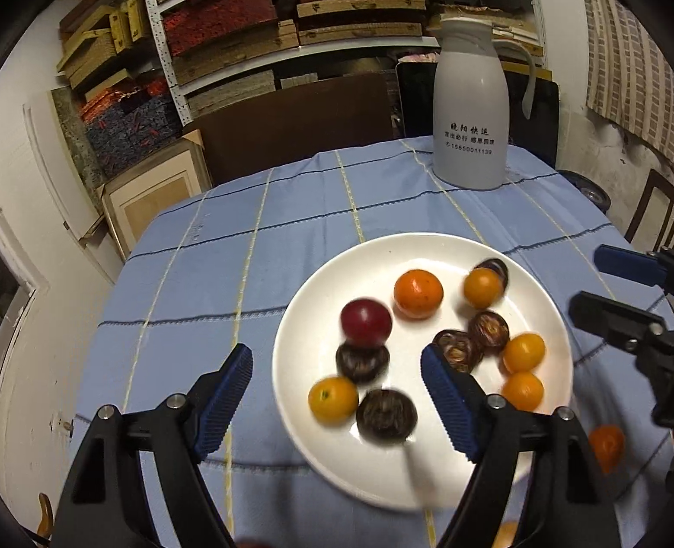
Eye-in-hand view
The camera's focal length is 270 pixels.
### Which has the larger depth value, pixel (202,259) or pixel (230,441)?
pixel (202,259)

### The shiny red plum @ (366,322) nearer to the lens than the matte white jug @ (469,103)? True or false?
true

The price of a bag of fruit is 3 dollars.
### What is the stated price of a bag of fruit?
The stated price of a bag of fruit is 3 dollars.

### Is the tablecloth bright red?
No, the tablecloth is blue.

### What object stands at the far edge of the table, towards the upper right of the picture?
It is a pale jug with a handle and dark printed writing on its side.

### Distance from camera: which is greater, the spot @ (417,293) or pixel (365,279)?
pixel (365,279)

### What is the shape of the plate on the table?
The plate is round.

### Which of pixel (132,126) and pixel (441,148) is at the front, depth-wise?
pixel (441,148)

